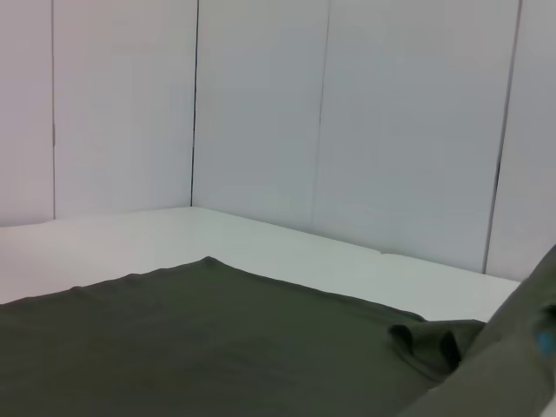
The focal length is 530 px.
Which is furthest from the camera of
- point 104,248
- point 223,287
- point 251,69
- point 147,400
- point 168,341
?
point 251,69

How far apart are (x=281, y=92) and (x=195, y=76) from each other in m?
0.270

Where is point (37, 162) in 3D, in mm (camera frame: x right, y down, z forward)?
(-463, -97, 1058)

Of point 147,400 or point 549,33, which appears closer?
point 147,400

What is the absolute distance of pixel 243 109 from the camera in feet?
4.165

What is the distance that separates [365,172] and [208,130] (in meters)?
0.459

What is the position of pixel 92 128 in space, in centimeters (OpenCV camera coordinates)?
(-38.2, -17.8, 113.6)

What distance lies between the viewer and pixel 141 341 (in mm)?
560

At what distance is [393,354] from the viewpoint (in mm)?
549

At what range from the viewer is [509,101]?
897mm

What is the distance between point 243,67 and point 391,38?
378 mm

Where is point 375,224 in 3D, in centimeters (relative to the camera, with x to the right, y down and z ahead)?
(21.1, 2.6, 107.6)

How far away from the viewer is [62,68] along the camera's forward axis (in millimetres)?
1064

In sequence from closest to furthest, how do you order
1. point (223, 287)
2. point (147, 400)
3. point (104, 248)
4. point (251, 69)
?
point (147, 400)
point (223, 287)
point (104, 248)
point (251, 69)

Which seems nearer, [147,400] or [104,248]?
[147,400]

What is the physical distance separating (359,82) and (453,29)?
20.1cm

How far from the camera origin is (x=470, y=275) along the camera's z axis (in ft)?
3.021

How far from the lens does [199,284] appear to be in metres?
0.764

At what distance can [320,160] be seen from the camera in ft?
3.766

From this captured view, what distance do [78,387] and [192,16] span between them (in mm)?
1051

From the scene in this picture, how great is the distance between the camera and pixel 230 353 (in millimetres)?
541

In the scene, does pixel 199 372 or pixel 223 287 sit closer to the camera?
pixel 199 372

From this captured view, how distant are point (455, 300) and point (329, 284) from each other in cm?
18.4
